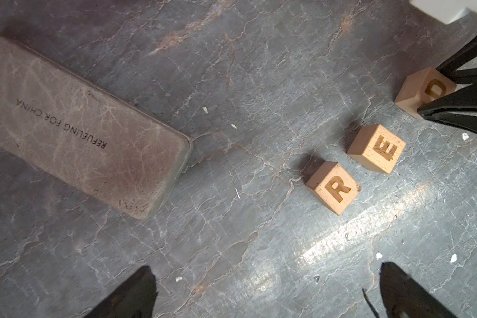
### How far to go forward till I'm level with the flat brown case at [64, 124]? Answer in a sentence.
Depth-wise, along the approach, the flat brown case at [64, 124] lies in front of the fingers by 0.093 m.

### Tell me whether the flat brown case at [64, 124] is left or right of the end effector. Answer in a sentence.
To center on the flat brown case at [64, 124], the arm must translate left.

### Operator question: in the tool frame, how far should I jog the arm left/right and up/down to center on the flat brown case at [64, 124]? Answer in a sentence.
To center the flat brown case at [64, 124] on the tool axis, the gripper moves 0.148 m left and 0.026 m up.

